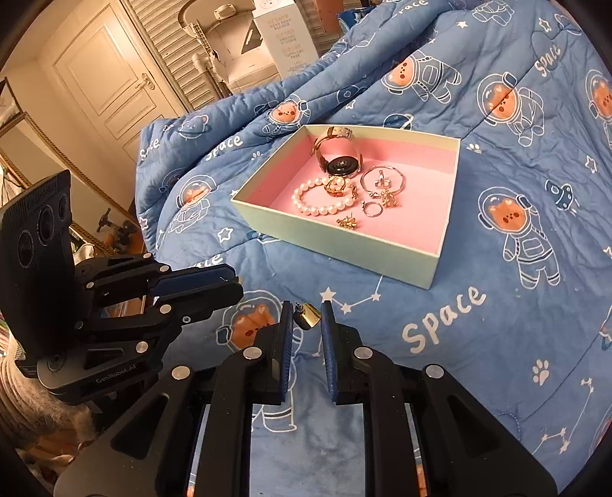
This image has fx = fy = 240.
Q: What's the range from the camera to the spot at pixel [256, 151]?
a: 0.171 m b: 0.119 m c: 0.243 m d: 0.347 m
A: d
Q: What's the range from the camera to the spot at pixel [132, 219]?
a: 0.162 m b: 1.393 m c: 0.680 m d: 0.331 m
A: b
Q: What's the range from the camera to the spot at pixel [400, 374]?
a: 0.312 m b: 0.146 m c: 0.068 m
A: c
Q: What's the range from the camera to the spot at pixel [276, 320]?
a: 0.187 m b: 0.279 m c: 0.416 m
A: a
